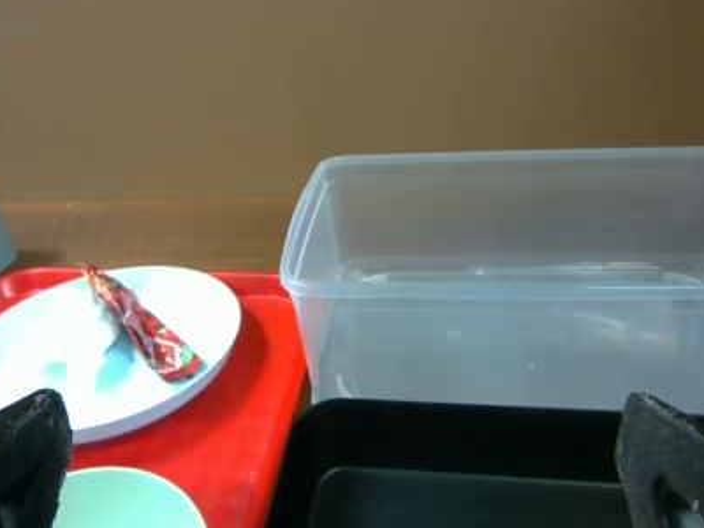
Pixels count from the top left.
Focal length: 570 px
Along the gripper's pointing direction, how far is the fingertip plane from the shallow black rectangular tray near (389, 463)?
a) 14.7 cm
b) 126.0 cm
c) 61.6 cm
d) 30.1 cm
a
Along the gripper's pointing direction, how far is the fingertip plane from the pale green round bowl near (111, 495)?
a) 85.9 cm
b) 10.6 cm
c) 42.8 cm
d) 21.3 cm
b
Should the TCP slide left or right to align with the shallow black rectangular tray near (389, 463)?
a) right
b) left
a
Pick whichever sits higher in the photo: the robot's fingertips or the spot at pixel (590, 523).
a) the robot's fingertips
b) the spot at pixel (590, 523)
a
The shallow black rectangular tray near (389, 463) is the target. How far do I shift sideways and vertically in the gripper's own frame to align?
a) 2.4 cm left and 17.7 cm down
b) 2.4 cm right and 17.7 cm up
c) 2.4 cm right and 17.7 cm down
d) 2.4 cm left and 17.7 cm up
c
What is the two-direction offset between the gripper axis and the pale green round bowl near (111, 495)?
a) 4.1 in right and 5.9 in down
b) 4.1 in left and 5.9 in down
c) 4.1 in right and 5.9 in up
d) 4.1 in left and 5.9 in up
b
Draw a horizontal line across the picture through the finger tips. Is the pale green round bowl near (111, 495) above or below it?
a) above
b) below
b
